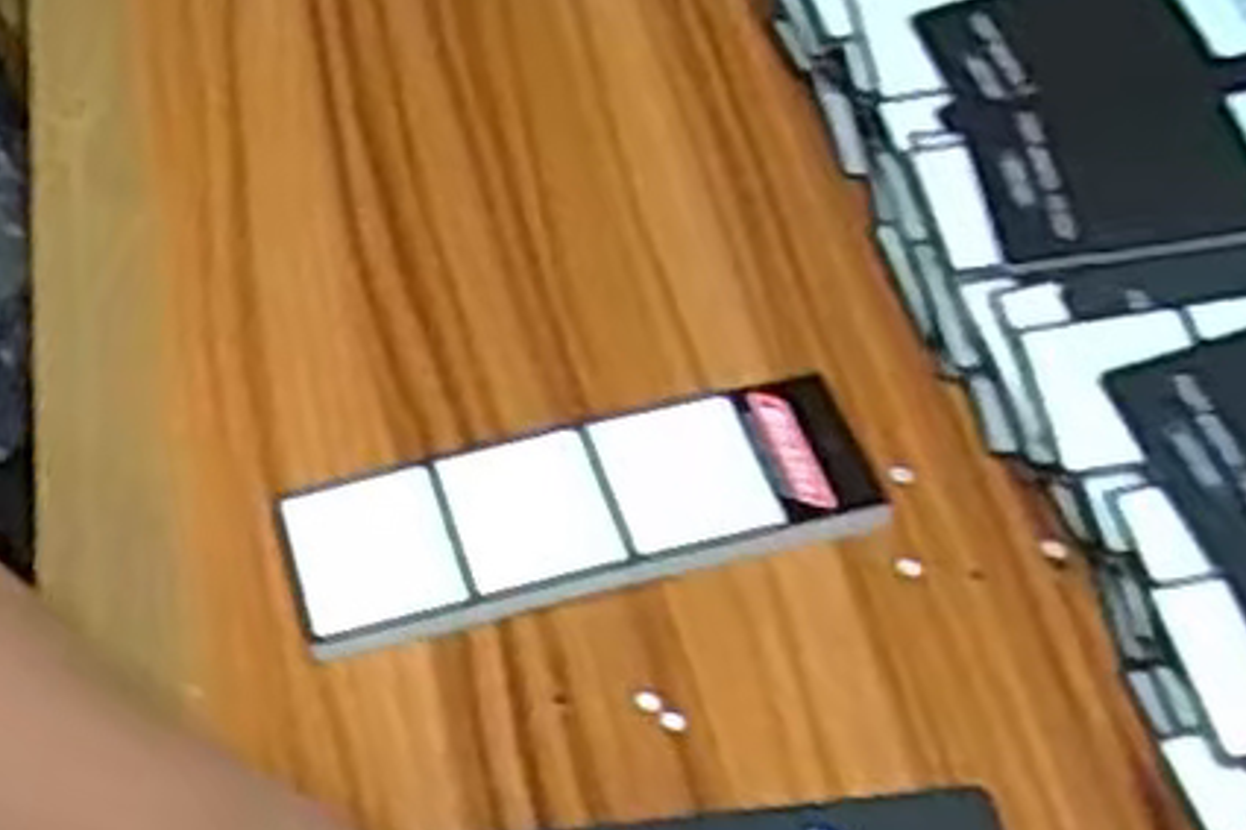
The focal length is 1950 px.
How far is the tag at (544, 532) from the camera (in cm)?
40.0
